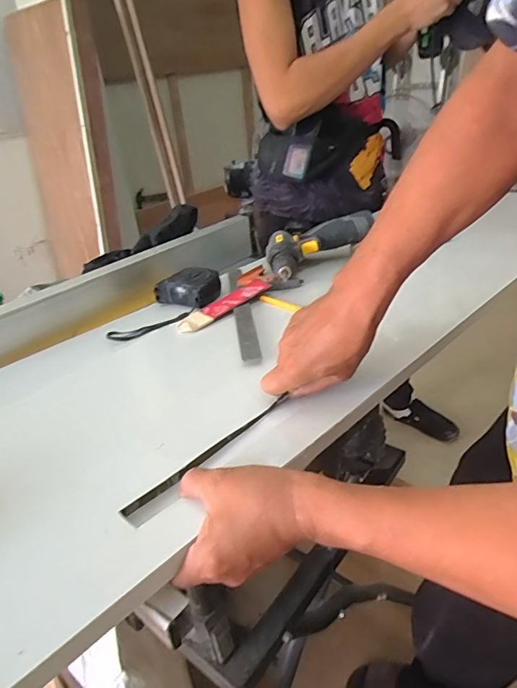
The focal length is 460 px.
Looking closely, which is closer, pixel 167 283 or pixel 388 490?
pixel 388 490

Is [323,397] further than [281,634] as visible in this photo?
No

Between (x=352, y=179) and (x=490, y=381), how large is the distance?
37.35 inches

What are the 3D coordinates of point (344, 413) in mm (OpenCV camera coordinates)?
(85, 69, 453)

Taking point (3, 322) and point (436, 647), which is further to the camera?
point (436, 647)

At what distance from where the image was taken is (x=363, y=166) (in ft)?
3.40

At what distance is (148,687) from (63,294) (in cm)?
57.3

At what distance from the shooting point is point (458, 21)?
2.745 feet

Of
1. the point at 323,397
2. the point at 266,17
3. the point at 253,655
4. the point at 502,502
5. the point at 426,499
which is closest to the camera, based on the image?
the point at 502,502

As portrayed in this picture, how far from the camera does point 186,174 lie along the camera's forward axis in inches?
95.02

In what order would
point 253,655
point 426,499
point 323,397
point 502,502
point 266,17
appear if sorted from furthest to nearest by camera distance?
point 266,17 > point 253,655 > point 323,397 > point 426,499 > point 502,502

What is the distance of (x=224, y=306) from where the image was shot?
66.4 centimetres

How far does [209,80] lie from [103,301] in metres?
1.96

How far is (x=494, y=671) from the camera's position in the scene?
0.62 m

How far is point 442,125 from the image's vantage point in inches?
13.93

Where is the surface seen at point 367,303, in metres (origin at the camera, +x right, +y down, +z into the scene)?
(0.094, -0.035, 0.398)

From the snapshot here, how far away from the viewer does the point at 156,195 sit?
91.28 inches

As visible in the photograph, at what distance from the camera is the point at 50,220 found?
183.5 cm

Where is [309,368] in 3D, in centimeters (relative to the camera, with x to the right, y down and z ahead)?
(4.8, 2.3, 43.0)

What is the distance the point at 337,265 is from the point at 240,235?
21.0 centimetres

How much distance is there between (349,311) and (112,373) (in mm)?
309

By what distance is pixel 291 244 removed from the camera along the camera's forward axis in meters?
0.77

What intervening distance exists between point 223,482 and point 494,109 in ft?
1.10
